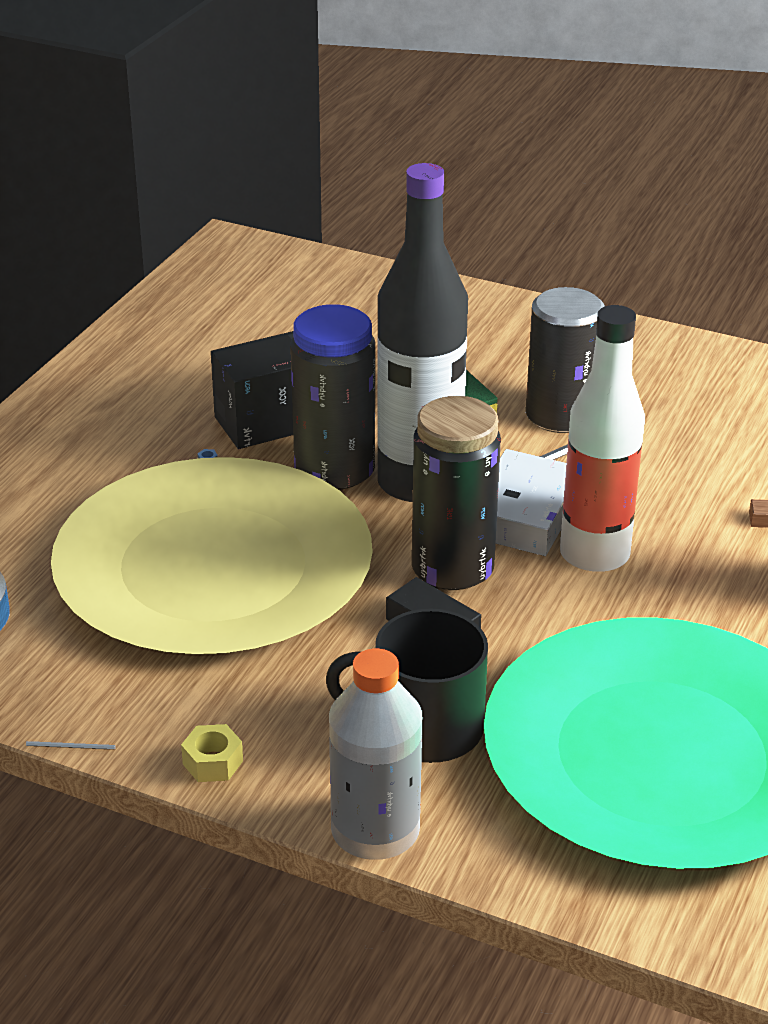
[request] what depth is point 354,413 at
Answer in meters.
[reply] 1.58 m.
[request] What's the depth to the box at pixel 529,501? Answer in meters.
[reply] 1.56 m.
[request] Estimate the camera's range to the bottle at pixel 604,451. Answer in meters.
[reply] 1.46 m.
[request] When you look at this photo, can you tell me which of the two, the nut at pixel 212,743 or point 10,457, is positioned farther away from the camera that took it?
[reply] Point 10,457.
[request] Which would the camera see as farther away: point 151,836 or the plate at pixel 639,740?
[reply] Point 151,836.
